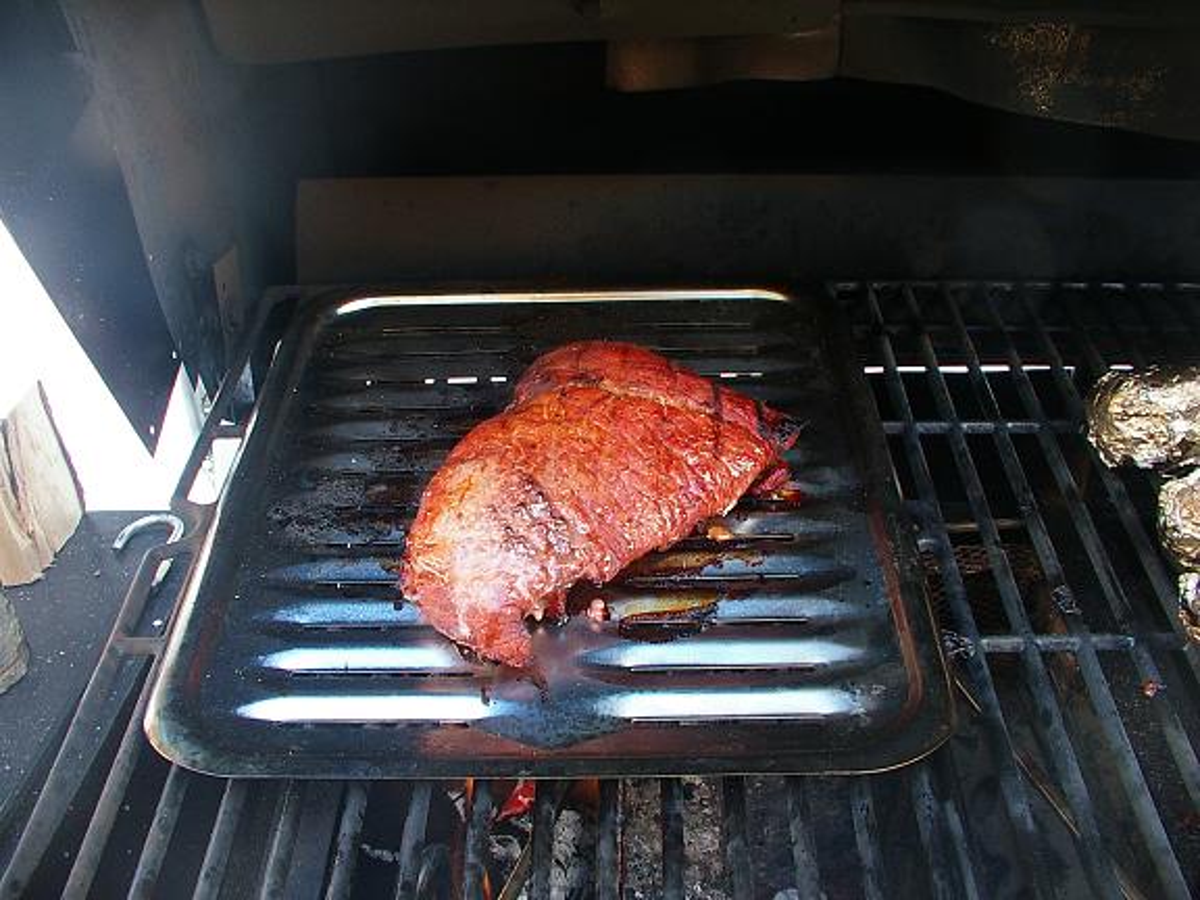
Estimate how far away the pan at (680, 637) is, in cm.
66.1
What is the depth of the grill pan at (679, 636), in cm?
66.1
